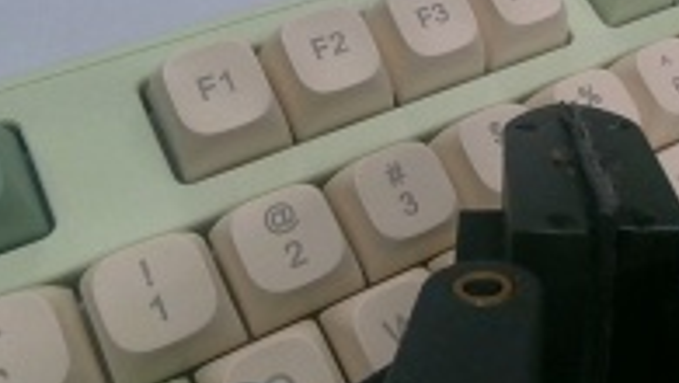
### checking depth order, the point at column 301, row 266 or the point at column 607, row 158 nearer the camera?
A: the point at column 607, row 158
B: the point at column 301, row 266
A

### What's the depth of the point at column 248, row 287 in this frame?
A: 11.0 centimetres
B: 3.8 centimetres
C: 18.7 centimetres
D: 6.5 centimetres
A

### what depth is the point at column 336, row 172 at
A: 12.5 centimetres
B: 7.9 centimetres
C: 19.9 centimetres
A

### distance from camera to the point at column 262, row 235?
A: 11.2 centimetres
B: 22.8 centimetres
A

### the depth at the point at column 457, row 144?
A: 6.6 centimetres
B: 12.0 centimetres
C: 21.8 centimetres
B

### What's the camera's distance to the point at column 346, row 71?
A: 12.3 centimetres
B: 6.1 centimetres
A

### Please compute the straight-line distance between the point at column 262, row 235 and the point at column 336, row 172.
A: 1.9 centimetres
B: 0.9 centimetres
A

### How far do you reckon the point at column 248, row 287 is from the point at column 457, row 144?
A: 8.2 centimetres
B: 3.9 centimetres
B

